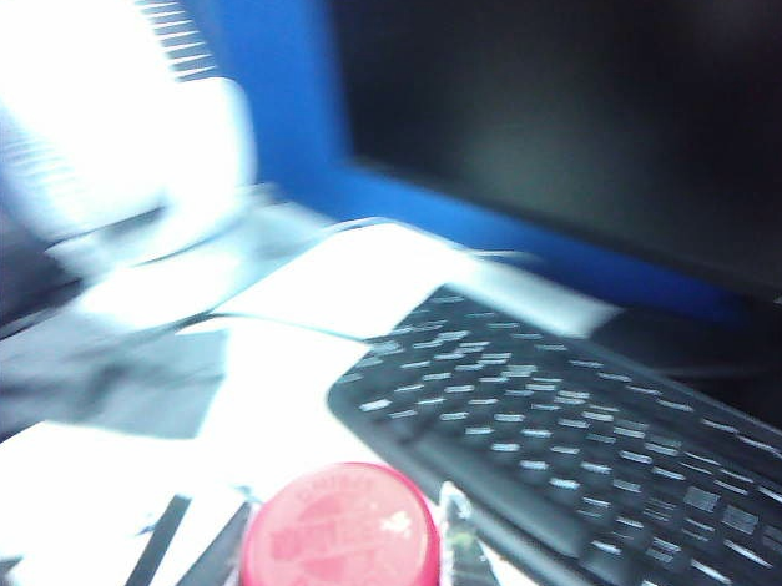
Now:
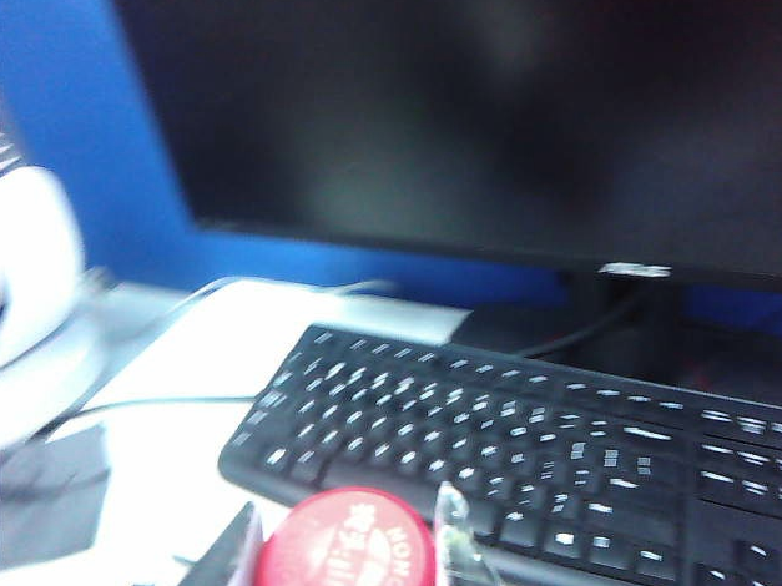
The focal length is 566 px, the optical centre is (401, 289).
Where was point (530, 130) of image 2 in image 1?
[749, 118]
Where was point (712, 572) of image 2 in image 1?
out of view
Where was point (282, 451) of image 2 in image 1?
[387, 402]
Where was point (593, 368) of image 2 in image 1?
[751, 412]
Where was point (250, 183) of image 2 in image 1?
[412, 127]
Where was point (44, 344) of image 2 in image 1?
[205, 244]
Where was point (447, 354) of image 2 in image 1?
[580, 351]
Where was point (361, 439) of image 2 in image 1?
[465, 414]
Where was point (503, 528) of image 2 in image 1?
[592, 556]
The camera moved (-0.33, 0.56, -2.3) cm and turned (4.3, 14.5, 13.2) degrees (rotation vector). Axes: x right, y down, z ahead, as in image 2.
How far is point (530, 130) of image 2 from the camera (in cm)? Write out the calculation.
Same point in image 1: (749, 118)
Lens distortion: small
With the camera's turn undone = (749, 118) rotated by (-4.3, -14.5, -13.2) degrees = (535, 128)
Disparity in x = 535 - 530 = 5 px, too small to triangulate
Estimated depth ~ 29.4 cm
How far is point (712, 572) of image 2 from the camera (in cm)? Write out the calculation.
Same point in image 1: out of view, so can't triangulate
Estimated depth ~ 29.2 cm
